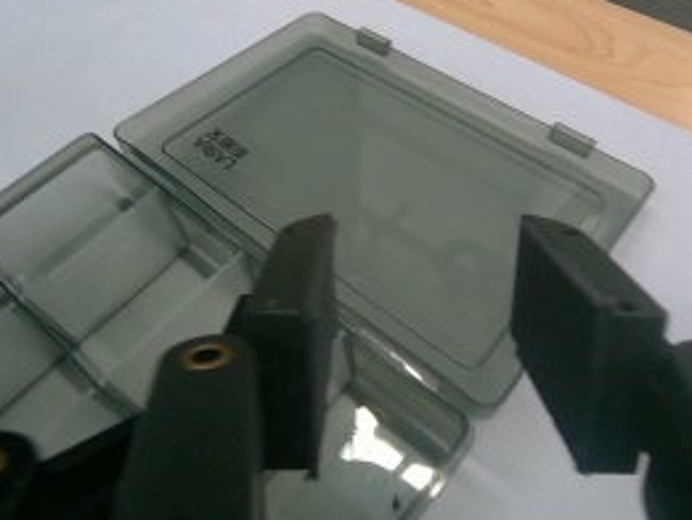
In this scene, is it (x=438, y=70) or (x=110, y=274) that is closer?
(x=110, y=274)

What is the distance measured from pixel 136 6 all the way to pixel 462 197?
9.72 inches

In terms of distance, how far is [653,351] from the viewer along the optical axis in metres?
0.071

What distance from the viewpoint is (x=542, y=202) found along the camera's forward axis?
25.5 centimetres

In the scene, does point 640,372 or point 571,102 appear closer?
point 640,372

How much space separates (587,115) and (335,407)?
18.9 cm

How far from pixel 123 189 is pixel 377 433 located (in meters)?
0.159

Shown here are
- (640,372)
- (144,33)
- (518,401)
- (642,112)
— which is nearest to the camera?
(640,372)

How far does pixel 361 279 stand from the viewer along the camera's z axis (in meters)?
0.244

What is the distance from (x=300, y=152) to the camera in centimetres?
28.1

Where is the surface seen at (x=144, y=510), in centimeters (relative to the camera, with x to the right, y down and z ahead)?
(-1.7, 2.1, 5.1)

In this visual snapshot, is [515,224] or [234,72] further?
[234,72]

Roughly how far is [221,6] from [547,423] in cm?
30.1

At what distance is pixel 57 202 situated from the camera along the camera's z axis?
0.249 metres

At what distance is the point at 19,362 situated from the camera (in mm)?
220

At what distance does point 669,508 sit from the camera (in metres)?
0.063

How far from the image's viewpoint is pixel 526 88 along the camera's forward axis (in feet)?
0.961

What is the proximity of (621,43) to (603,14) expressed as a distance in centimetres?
2.9

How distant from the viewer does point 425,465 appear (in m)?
0.202

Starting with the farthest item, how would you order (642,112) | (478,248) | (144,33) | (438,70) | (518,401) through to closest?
(144,33) → (438,70) → (642,112) → (478,248) → (518,401)

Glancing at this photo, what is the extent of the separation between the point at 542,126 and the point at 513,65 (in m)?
0.046

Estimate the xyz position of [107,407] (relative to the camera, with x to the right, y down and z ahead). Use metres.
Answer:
(-0.076, 0.047, 0.189)

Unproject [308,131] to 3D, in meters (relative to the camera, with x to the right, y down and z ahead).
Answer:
(-0.018, -0.065, 0.289)
